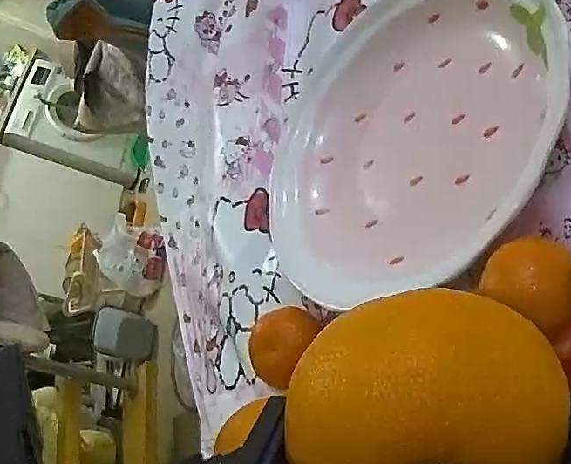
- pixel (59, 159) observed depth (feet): 8.6
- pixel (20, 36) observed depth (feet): 8.9
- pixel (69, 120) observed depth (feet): 8.8
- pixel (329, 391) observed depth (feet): 0.3
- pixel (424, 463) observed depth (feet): 0.3
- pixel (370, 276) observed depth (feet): 0.8
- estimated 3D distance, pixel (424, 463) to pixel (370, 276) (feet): 0.6
